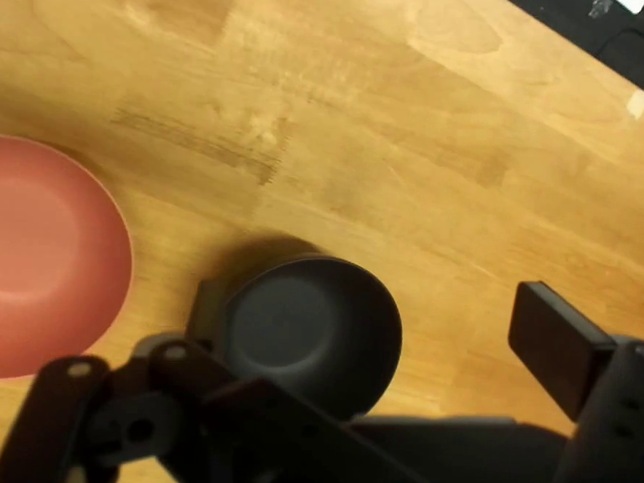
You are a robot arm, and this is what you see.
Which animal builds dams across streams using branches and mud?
Beavers build dams across streams using branches and mud.

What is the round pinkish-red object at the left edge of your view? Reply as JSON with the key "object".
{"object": "bowl"}

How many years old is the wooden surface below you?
Can't tell from a photo

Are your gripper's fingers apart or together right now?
Apart, gripper open

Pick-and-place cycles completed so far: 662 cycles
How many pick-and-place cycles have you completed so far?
662 cycles

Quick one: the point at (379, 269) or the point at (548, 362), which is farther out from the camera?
point at (379, 269)

